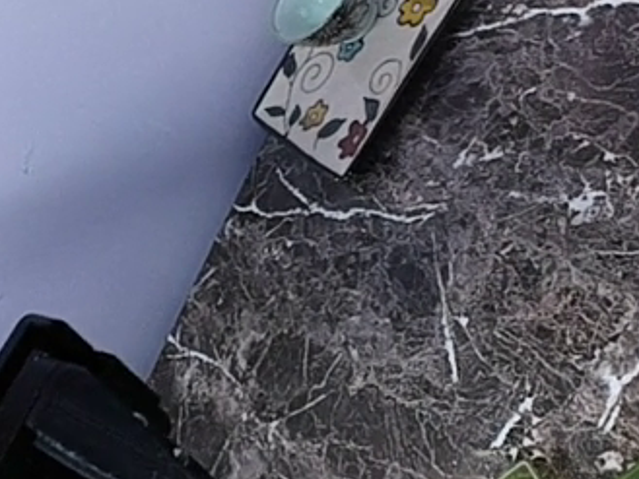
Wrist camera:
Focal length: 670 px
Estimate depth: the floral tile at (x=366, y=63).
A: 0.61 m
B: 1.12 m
A
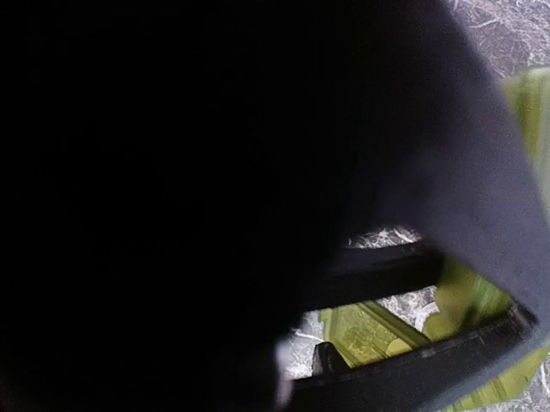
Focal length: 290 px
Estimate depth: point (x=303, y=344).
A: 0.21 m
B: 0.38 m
A
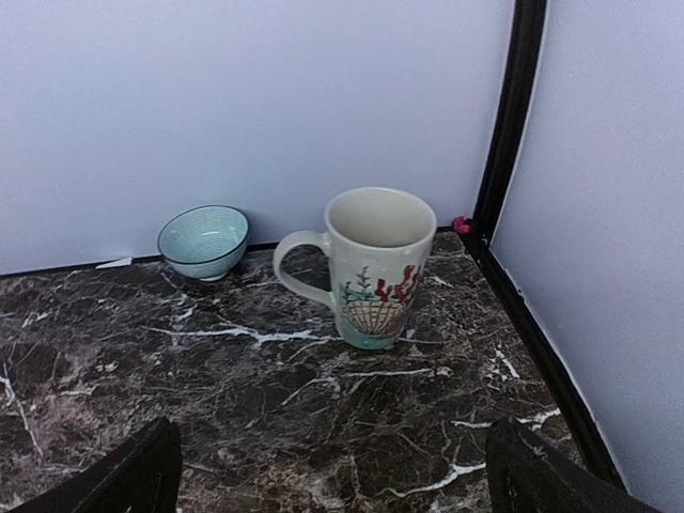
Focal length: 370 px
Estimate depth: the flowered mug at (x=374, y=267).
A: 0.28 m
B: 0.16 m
A
